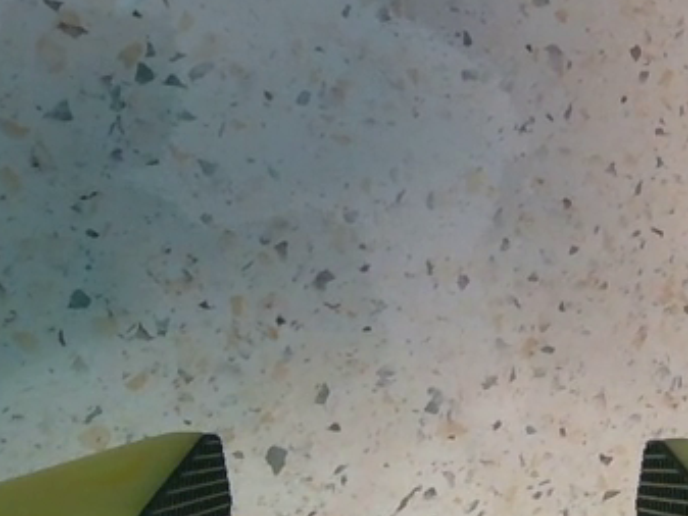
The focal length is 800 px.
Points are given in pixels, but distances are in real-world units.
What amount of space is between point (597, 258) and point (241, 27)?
74 millimetres

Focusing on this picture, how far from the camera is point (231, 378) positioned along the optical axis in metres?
0.123

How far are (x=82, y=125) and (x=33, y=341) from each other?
3.0cm

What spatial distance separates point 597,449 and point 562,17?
8.0 centimetres

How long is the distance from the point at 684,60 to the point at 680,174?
0.070 ft

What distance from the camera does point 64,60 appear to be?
0.107 m

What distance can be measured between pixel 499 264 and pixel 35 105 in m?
0.075

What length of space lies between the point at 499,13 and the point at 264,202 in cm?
4.9

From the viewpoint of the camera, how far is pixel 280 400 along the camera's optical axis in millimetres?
126

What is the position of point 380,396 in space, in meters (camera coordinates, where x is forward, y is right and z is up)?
(0.132, 0.006, -0.022)

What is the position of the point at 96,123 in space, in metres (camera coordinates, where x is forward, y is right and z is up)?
(0.110, -0.033, 0.018)

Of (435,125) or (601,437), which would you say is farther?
(601,437)

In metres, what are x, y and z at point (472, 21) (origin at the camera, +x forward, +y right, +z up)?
(0.125, 0.021, 0.038)

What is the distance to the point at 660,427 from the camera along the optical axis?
0.153m

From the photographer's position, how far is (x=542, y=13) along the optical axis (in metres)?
0.128

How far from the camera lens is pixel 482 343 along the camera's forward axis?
0.447 ft

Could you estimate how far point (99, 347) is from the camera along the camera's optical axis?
11.6cm

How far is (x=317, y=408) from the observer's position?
12.9 cm

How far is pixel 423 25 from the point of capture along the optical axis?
4.81 inches

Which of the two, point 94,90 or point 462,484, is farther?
point 462,484

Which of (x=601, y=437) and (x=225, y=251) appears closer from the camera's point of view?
(x=225, y=251)
